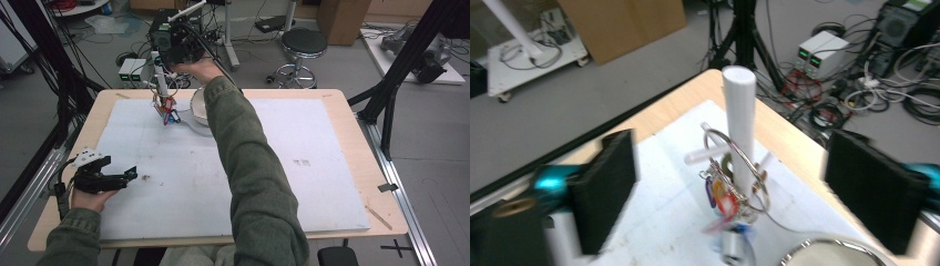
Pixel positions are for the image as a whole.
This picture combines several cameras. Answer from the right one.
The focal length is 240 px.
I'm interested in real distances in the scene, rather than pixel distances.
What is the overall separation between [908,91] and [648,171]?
54.22 inches

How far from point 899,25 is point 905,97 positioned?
13.46 inches

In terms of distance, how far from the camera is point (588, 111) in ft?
4.815

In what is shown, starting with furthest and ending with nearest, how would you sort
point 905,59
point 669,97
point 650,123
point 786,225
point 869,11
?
1. point 869,11
2. point 905,59
3. point 669,97
4. point 650,123
5. point 786,225

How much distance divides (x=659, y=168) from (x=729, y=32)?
1051mm

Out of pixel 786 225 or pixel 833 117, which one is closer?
pixel 786 225

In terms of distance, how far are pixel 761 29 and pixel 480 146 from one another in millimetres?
1948

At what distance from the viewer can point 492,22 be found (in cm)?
182.8

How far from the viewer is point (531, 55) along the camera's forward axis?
1724 millimetres

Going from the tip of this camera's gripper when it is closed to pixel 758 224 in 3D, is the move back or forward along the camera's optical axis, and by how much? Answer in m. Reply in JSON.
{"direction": "forward", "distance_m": 0.213}

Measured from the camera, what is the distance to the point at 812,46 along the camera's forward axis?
128.5 cm

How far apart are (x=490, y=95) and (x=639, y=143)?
170.7cm

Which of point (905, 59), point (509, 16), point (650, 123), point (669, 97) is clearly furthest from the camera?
point (509, 16)

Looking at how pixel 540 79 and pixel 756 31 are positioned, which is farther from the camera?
pixel 540 79

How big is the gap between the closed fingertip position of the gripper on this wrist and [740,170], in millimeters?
118

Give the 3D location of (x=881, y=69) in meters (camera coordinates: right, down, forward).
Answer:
(0.920, -0.330, 1.244)

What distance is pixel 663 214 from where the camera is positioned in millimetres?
367

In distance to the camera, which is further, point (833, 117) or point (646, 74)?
point (646, 74)

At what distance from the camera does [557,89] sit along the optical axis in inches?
64.19

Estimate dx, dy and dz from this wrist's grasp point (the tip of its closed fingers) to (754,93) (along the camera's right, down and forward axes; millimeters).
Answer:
(21, -30, 35)

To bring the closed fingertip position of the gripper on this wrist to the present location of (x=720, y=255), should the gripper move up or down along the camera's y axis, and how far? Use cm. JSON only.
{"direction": "down", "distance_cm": 15.5}

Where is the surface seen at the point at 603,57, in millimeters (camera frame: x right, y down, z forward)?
(-718, -536, 1701)

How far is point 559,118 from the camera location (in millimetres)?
1468

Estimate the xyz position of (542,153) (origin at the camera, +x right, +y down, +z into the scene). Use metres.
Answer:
(-0.900, 0.116, 1.327)

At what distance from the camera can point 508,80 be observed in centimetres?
162.1

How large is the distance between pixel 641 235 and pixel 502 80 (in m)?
1.879

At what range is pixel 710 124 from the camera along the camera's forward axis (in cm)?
45.4
